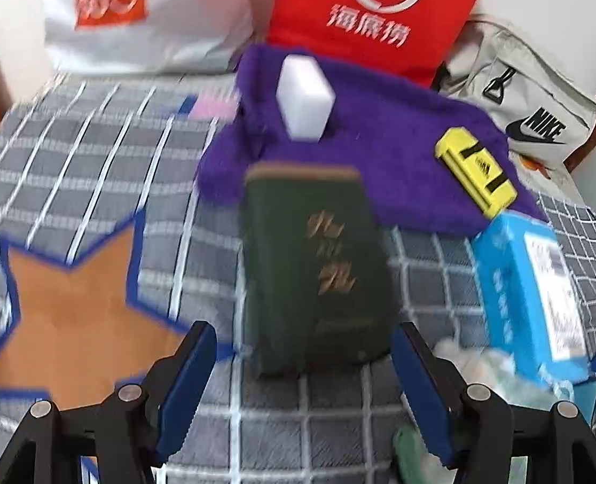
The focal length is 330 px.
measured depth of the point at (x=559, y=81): 341mm
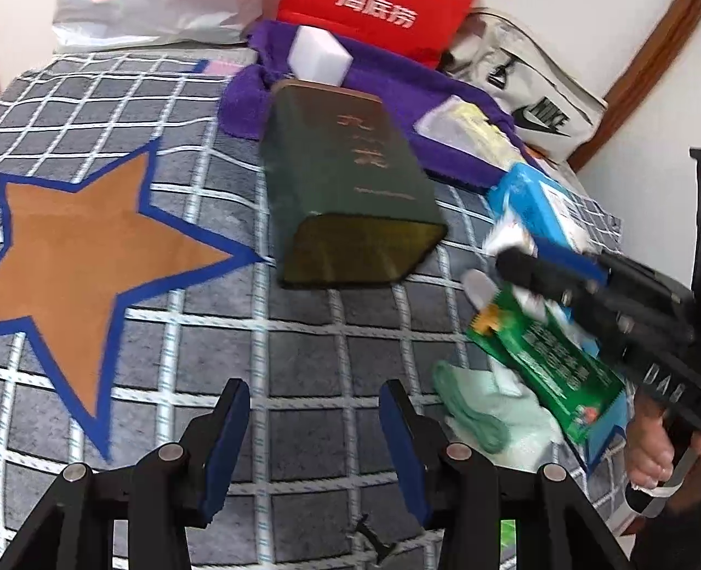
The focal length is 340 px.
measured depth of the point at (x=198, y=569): 91mm
